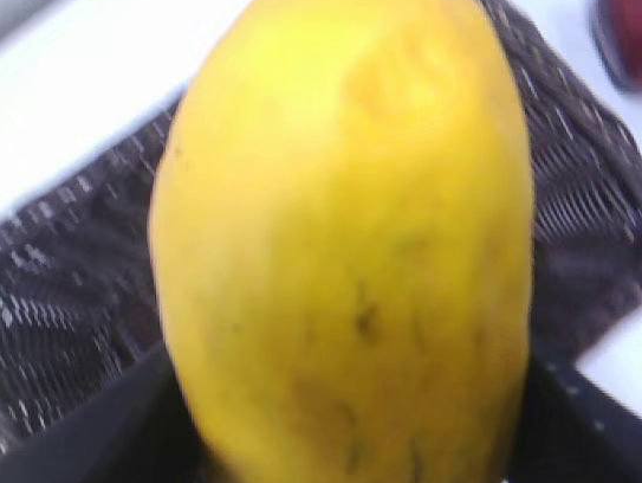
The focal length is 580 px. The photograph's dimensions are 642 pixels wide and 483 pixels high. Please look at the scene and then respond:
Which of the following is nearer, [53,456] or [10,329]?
[53,456]

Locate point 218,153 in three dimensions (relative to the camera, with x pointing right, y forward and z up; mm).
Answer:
(-13, 72, 11)

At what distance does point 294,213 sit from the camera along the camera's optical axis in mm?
68

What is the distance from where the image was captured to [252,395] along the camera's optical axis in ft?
0.251

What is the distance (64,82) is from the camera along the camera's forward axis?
1.290 feet

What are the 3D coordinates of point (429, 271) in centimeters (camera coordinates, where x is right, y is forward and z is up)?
(1.3, 7.1, -0.4)

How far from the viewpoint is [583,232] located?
0.311 meters

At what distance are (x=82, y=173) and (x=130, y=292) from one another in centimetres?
8.4

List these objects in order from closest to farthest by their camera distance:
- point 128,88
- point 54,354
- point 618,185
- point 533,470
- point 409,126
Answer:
point 409,126 → point 533,470 → point 618,185 → point 54,354 → point 128,88

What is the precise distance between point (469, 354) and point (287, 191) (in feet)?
0.109

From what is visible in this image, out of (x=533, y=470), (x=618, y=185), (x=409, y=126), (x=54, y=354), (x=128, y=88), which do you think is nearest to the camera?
(x=409, y=126)

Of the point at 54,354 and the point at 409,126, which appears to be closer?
the point at 409,126

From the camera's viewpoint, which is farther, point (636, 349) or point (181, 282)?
point (636, 349)

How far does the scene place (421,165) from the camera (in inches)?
2.69

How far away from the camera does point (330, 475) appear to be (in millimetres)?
79

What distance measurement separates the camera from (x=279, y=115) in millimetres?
68

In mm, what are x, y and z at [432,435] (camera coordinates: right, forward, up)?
(15, 80, -26)

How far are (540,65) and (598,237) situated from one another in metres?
0.095

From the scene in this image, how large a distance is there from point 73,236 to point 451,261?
0.972 feet

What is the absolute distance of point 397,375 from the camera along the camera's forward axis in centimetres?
7.4

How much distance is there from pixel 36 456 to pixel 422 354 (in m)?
0.050

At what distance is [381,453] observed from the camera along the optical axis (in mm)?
79

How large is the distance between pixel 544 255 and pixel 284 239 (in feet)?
0.959
